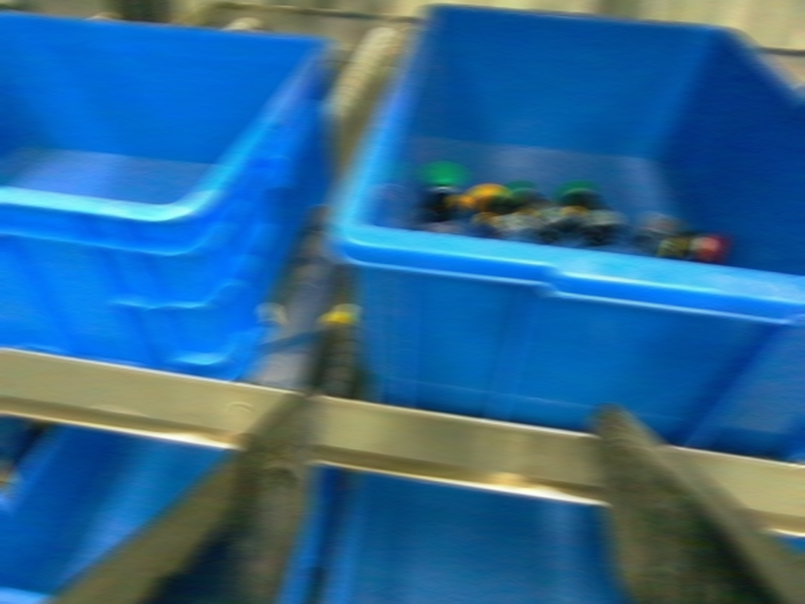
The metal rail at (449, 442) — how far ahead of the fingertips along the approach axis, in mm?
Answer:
184 mm
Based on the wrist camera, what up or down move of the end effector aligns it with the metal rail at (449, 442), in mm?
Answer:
199 mm down
